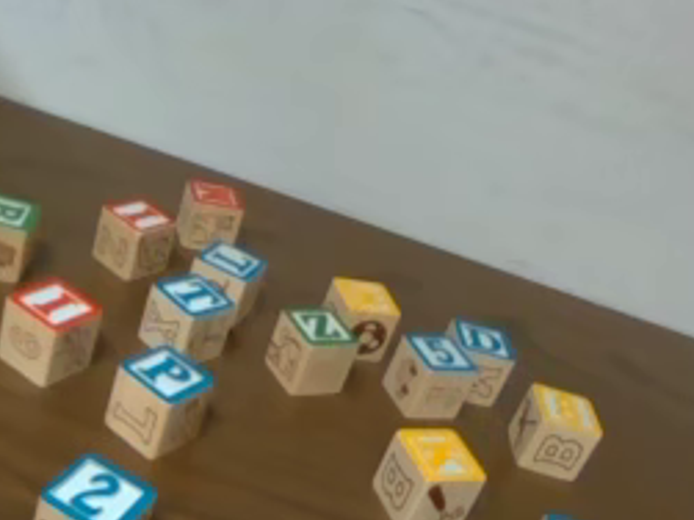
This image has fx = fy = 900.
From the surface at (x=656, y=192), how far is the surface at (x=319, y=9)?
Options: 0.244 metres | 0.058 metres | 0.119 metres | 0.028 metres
0.244 metres
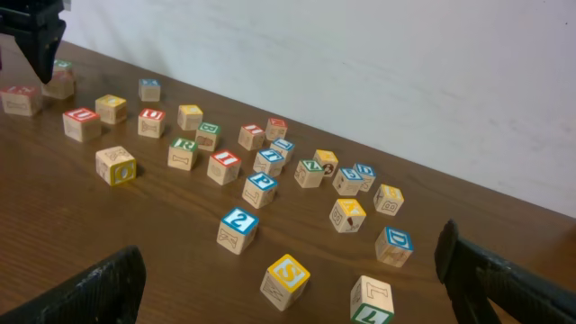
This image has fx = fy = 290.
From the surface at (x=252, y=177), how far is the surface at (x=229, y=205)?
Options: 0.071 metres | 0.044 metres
0.044 metres
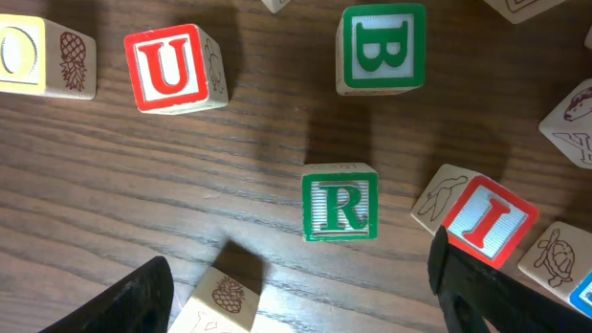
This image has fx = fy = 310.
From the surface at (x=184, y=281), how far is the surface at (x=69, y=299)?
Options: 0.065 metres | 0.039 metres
0.065 metres
